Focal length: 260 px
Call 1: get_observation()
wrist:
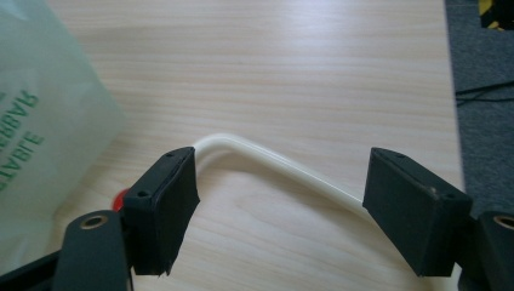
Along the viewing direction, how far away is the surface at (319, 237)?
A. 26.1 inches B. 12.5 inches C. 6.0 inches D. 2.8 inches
C. 6.0 inches
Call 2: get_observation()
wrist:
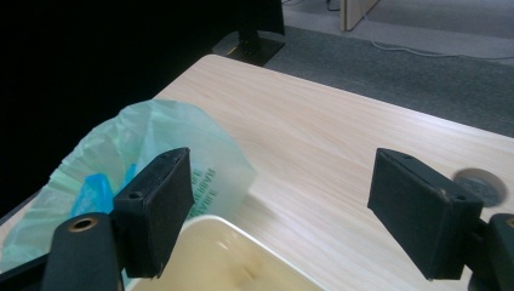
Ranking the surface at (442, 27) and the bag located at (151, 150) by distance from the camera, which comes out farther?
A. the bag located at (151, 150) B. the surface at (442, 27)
B. the surface at (442, 27)
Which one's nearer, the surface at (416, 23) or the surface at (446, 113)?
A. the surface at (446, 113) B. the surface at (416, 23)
A. the surface at (446, 113)
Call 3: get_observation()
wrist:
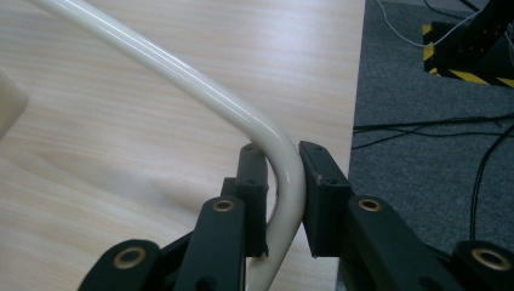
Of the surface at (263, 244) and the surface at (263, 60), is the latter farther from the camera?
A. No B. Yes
B. Yes
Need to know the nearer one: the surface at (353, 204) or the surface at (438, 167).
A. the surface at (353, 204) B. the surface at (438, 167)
A. the surface at (353, 204)
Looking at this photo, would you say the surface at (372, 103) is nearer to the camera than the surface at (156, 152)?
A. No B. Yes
A. No
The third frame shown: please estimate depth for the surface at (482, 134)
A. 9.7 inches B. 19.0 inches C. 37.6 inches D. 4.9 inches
C. 37.6 inches
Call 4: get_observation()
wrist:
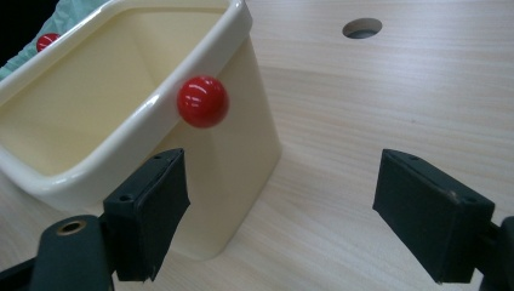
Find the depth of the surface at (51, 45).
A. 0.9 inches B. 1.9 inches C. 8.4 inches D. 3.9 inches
C. 8.4 inches
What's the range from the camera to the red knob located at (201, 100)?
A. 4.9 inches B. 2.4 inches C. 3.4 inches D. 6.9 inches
A. 4.9 inches
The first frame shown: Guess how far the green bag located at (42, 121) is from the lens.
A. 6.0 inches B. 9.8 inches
A. 6.0 inches
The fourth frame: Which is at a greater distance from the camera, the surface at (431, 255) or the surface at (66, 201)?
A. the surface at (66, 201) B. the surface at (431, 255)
A. the surface at (66, 201)
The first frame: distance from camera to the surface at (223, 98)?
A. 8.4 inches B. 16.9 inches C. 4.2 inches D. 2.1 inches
A. 8.4 inches
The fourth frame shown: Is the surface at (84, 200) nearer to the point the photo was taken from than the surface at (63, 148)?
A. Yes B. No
A. Yes
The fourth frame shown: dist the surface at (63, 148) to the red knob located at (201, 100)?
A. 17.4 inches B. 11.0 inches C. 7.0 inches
C. 7.0 inches
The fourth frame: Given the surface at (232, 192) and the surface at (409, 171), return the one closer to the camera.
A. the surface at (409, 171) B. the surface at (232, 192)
A. the surface at (409, 171)
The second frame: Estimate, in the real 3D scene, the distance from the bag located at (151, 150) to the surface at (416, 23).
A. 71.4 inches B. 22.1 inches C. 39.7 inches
A. 71.4 inches
